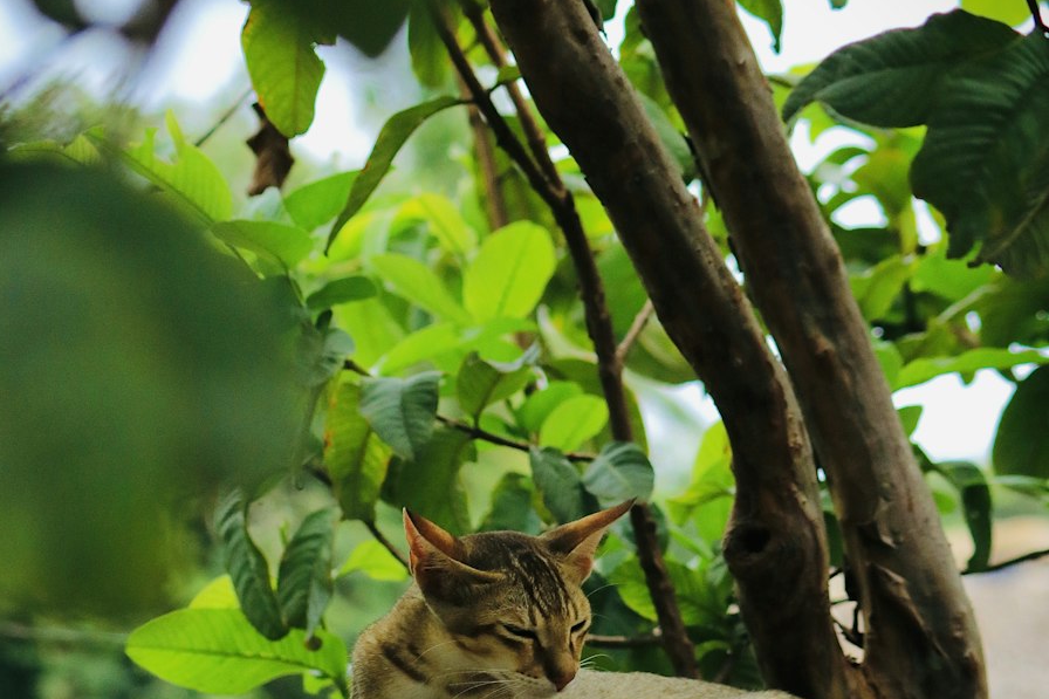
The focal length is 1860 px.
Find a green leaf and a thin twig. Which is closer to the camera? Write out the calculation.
Green leaf: pixel (898, 70), depth ~ 89.9 cm
Thin twig: pixel (589, 306), depth ~ 120.6 cm
Comparison: 89.9 < 120.6
Closer: green leaf
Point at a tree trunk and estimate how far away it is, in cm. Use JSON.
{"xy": [792, 274], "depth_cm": 111.7}
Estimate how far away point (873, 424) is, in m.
1.13
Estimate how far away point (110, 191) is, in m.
0.40
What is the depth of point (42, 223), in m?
0.40
